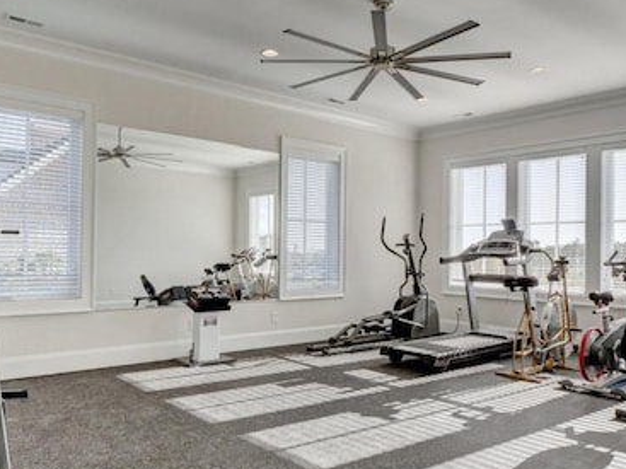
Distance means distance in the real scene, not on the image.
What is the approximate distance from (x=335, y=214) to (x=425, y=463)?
191 inches

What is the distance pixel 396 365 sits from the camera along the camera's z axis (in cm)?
592

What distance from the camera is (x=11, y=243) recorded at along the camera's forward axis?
5.10 meters

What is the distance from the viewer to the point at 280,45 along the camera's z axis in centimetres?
524

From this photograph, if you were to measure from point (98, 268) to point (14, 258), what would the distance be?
0.79 meters

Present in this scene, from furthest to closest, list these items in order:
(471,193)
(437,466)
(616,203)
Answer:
(471,193), (616,203), (437,466)

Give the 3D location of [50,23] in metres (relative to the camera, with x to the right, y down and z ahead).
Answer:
(-2.30, -1.85, 4.84)

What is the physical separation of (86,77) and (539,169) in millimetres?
5695

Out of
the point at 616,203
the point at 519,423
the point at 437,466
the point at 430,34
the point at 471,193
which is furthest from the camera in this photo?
the point at 471,193

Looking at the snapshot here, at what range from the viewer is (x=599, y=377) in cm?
522

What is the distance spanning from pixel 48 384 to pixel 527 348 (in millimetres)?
4880

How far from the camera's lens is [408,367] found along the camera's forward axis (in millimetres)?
5814

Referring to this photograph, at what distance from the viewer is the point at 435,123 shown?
27.4ft

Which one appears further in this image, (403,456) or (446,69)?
(446,69)

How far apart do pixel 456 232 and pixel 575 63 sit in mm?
3320

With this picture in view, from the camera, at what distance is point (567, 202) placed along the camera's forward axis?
7.08 meters

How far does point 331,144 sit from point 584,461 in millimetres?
5305

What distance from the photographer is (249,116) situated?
22.3 feet

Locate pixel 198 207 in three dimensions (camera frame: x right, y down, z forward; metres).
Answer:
(-1.37, -0.33, 6.62)

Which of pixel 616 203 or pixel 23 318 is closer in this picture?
pixel 23 318

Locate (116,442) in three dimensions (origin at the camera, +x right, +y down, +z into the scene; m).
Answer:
(-1.22, 1.30, 3.42)

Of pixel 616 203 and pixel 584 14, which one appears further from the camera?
pixel 616 203

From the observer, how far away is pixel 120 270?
5.88m
